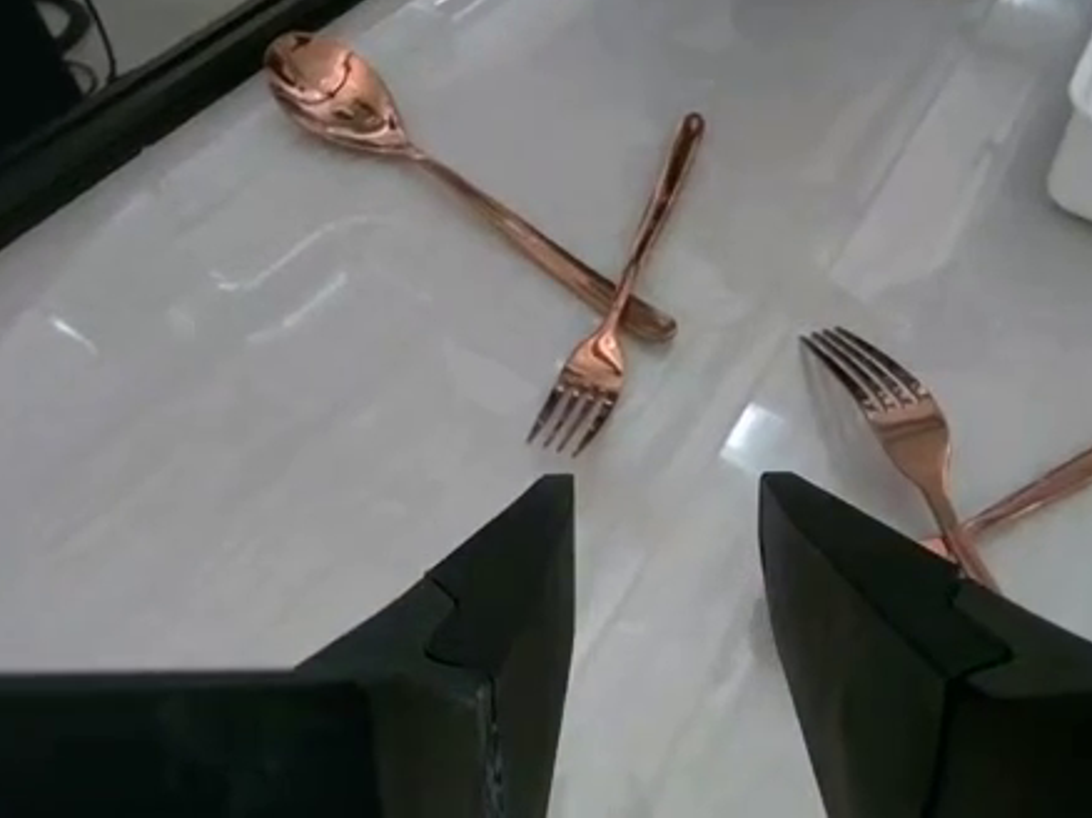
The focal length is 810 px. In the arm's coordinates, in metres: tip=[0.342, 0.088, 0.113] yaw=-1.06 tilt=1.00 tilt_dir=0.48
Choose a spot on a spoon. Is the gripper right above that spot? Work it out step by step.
Spoon: at (567, 263)
Spot straight below the gripper: (613, 738)
Offset right in the picture ≈ -0.017 m
Offset up in the picture ≈ 0.158 m
Picture right, in the arm's axes = (cos(yaw), sin(yaw)) = (cos(-1.06), sin(-1.06)) = (0.489, -0.872)
Picture up, in the arm's axes = (-sin(yaw), cos(yaw)) = (0.872, 0.489)
Move = offset right * picture right + offset up * picture up = -0.017 * (0.489, -0.872) + 0.158 * (0.872, 0.489) = (0.129, 0.092) m
Target = tip + move = (0.342, 0.088) + (0.129, 0.092) = (0.471, 0.180) m
Length of the move = sqrt(0.129^2 + 0.092^2) = 0.158 m
Lined up (within 0.02 m)? 0.158 >= 0.02, so no
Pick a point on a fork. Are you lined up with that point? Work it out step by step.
Fork: at (893, 407)
Spot straight below the gripper: (613, 738)
Offset right in the picture ≈ 0.083 m
Offset up in the picture ≈ 0.090 m
Picture right, in the arm's axes = (cos(yaw), sin(yaw)) = (cos(-1.06), sin(-1.06)) = (0.489, -0.872)
Picture up, in the arm's axes = (-sin(yaw), cos(yaw)) = (0.872, 0.489)
Move = offset right * picture right + offset up * picture up = 0.083 * (0.489, -0.872) + 0.090 * (0.872, 0.489) = (0.119, -0.028) m
Target = tip + move = (0.342, 0.088) + (0.119, -0.028) = (0.461, 0.060) m
Length of the move = sqrt(0.119^2 + (-0.028)^2) = 0.122 m
Lined up (within 0.02 m)? 0.122 >= 0.02, so no
